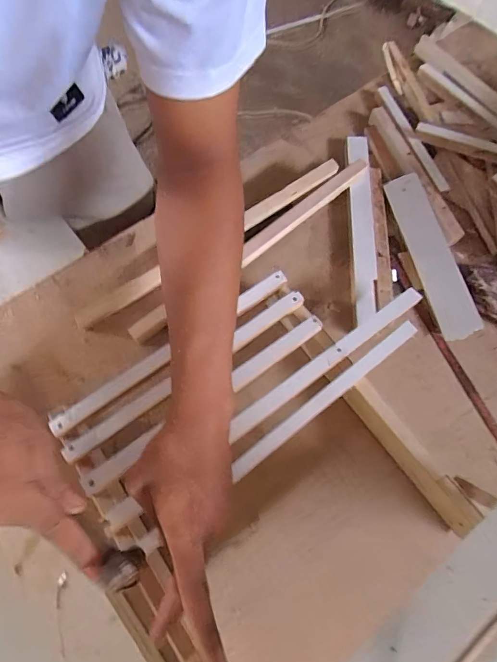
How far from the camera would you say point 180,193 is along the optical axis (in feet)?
1.102

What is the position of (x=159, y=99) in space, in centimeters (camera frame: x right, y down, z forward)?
(-7.3, -18.9, 31.3)

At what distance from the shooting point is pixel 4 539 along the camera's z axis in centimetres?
36.1

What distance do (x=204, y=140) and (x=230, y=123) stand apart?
2.8 centimetres

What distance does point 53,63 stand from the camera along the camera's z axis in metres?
0.284

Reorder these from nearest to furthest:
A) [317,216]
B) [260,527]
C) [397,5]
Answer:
1. [260,527]
2. [317,216]
3. [397,5]

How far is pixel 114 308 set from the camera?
492 mm

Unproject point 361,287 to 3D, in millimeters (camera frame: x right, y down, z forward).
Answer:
(150, -58, 507)

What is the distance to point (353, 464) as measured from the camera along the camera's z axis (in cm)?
43.1

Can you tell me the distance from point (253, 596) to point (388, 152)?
61.9 centimetres

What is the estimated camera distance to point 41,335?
0.470 meters

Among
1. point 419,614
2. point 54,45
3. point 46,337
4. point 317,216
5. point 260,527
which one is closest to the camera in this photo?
point 54,45

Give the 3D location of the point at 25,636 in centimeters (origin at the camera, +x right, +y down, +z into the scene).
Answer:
(-19.6, 27.0, 33.8)

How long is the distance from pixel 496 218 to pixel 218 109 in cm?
43.3

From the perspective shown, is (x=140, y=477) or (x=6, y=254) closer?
(x=140, y=477)

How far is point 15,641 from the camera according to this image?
33.7 centimetres

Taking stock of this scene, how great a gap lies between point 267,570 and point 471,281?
428mm

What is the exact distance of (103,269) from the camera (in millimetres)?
511

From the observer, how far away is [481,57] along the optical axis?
2.370 feet

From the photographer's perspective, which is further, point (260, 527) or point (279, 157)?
point (279, 157)

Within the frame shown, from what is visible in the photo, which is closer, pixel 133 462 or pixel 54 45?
pixel 54 45

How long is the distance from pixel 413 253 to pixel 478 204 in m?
0.142

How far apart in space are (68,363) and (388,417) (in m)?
0.368
